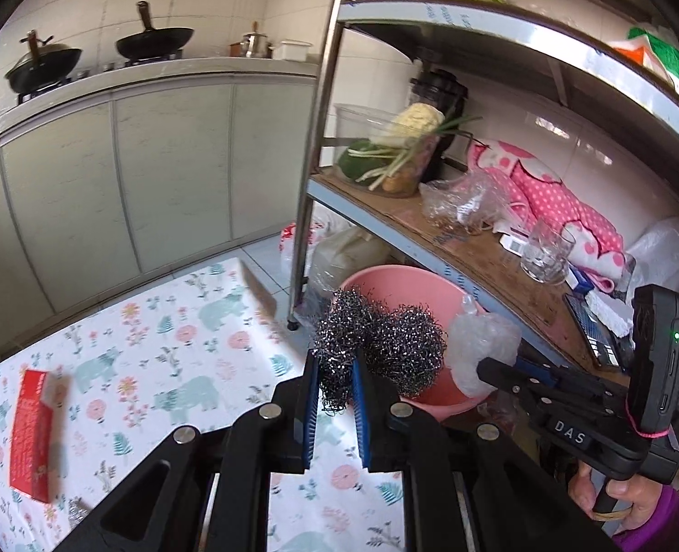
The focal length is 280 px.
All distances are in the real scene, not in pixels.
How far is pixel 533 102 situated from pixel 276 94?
32.48 inches

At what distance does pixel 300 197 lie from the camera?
624 mm

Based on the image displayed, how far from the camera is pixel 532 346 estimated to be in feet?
1.152

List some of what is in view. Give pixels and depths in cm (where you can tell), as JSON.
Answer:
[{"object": "pink bin", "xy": [434, 292], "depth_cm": 41.0}, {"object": "floral tablecloth", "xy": [179, 342], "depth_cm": 25.3}, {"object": "grey steel wool scrubber", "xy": [384, 342], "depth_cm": 13.2}, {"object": "glass", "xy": [544, 256]}, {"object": "metal shelf rack", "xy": [313, 128], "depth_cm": 52.3}, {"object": "red box", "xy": [30, 438]}]

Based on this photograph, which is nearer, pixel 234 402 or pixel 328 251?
pixel 234 402

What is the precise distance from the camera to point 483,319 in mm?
200

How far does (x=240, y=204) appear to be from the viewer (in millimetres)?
1039

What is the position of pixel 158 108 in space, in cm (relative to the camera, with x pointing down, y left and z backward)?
(-50.4, 53.0, -59.4)

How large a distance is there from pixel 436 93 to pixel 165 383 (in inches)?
28.68

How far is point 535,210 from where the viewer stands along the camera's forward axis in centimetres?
50.3

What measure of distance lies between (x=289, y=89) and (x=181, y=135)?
426mm

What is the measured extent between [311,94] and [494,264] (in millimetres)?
943

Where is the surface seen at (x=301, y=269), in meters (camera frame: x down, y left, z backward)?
(-0.018, 0.103, -0.750)

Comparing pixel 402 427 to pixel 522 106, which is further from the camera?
pixel 522 106

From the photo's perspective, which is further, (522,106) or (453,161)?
(453,161)

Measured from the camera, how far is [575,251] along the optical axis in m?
0.449

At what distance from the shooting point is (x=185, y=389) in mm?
218

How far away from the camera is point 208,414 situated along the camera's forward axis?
20.6 centimetres
